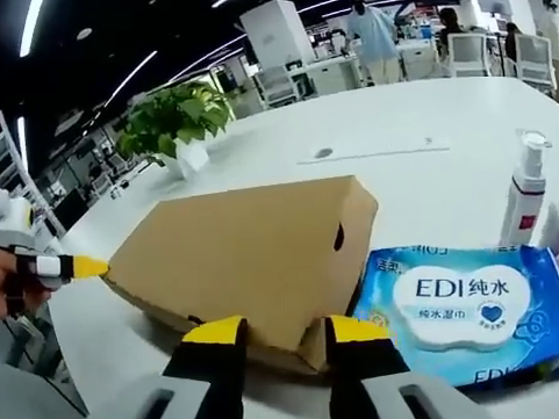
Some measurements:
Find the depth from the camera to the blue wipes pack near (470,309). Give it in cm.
~11.3 cm
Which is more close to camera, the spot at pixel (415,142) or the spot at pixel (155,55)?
the spot at pixel (415,142)
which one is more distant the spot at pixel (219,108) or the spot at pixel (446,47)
the spot at pixel (446,47)
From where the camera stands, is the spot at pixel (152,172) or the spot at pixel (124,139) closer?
the spot at pixel (124,139)
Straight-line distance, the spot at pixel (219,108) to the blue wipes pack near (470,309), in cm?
~72.2 cm
